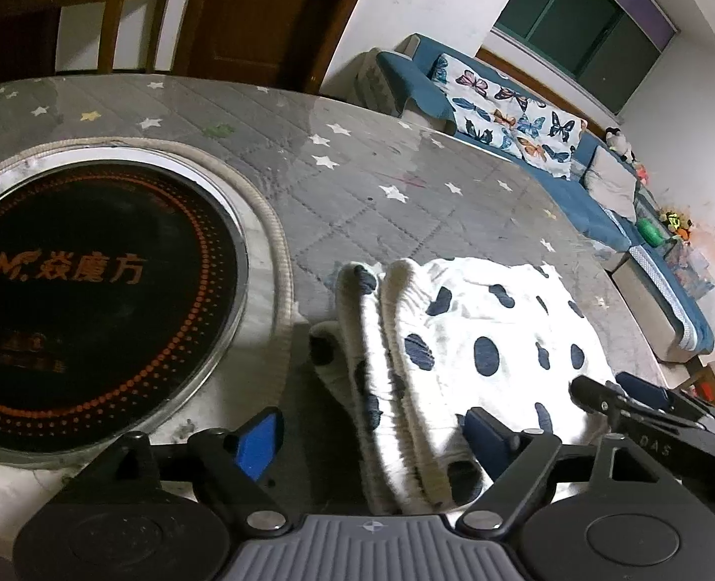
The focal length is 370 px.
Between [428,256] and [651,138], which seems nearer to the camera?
[428,256]

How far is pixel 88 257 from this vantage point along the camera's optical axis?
0.182 metres

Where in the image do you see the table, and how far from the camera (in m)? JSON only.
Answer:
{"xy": [372, 183], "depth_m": 0.341}

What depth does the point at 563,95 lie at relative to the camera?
7.703 ft

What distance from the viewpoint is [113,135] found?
26.3 centimetres

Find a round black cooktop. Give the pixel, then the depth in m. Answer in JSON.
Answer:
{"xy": [83, 291], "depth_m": 0.168}

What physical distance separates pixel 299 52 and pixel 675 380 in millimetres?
3156

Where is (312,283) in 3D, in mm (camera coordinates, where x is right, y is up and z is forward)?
(-28, 5, 230)

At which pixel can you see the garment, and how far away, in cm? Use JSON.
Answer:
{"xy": [478, 342], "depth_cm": 19.1}

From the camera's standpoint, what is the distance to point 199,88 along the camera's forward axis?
0.370m

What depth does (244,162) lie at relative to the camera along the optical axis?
29.3cm

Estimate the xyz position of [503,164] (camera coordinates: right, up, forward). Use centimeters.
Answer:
(24.1, 21.7, 56.7)

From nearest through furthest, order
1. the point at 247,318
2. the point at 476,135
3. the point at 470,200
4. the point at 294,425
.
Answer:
the point at 294,425 → the point at 247,318 → the point at 470,200 → the point at 476,135

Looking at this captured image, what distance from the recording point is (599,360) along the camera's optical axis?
26.3 centimetres

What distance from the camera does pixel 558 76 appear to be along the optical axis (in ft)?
7.399

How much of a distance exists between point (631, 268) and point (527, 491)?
2.648 metres

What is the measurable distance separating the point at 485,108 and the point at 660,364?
1.925 metres

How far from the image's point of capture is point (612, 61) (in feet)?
7.563

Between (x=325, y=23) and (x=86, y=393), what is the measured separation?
2200 millimetres

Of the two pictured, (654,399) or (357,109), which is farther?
(357,109)
